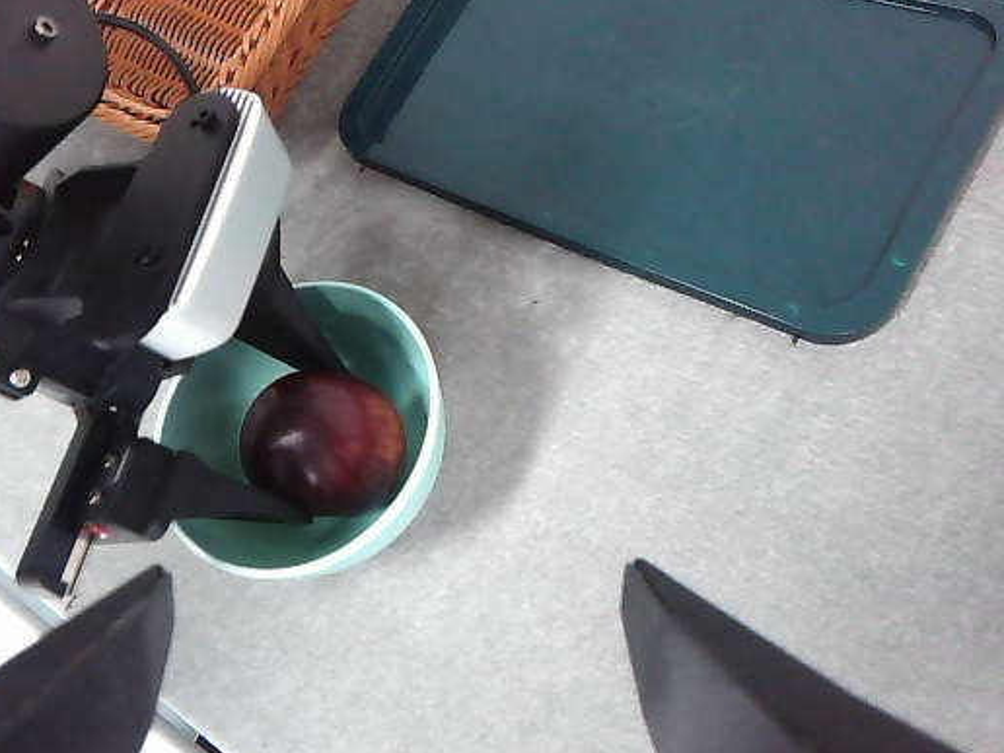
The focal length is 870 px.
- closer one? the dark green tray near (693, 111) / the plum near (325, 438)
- The plum
